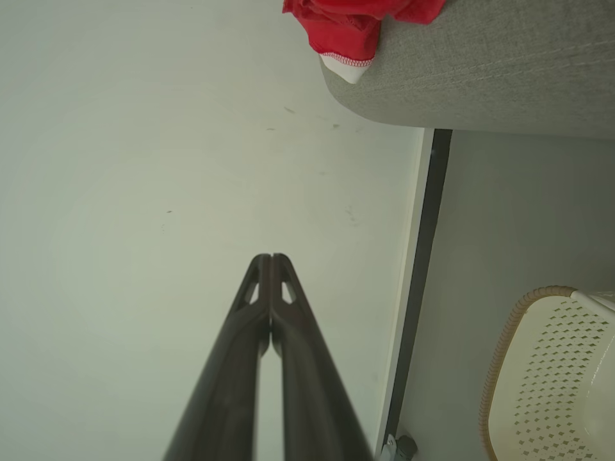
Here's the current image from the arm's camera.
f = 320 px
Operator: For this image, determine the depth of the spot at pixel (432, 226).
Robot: 73.0 cm
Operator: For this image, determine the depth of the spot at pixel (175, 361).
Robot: 73.7 cm
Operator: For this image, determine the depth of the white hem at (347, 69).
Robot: 28.0 cm
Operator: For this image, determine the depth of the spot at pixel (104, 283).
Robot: 63.2 cm
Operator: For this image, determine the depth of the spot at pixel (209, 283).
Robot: 68.2 cm
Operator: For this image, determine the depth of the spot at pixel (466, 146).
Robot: 64.8 cm
